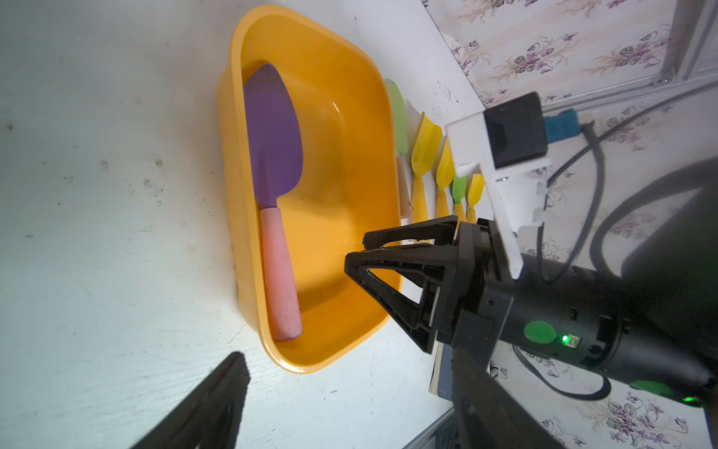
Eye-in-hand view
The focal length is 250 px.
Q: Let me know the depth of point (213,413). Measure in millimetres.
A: 65 millimetres.
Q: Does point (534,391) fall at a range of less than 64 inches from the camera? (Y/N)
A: Y.
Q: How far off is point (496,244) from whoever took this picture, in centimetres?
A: 15.4 centimetres.
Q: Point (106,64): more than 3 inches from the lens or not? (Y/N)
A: Y.
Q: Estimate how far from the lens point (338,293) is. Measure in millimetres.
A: 282 millimetres.
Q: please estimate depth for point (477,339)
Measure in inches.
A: 5.3 inches.
